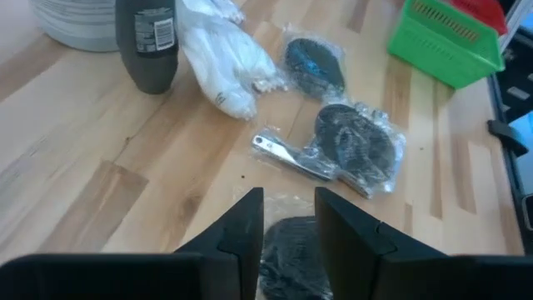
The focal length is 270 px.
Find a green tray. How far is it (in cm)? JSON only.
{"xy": [443, 41], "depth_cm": 35.4}
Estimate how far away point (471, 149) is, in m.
0.344
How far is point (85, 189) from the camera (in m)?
0.195
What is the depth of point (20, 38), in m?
0.242
